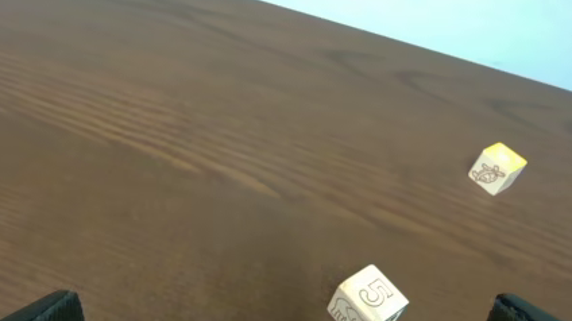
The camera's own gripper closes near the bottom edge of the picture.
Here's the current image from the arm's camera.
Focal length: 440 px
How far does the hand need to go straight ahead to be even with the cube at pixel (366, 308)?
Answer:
0.107 m
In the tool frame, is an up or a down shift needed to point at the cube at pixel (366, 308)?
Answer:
down
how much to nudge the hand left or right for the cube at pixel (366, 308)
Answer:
0.047 m right
